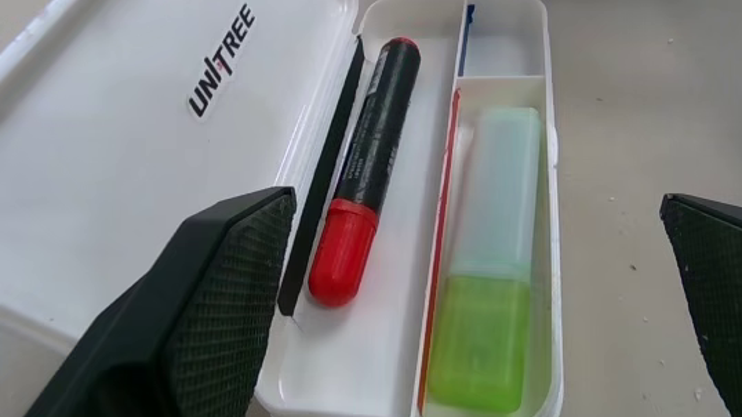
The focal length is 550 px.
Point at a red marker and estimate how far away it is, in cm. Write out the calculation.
Pixel: (353, 211)
Edge pixels: (343, 165), (388, 178)
Size in pixels = √((388 − 343)² + (178 − 165)²) = 47 px
Real size ≈ 1.7 cm
Depth = focal length × real size / size in pixels = 550 × 1.7 / 47 = 19.9 cm
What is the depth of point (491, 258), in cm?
17.5
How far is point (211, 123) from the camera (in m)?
0.17
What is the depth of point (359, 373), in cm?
16.7
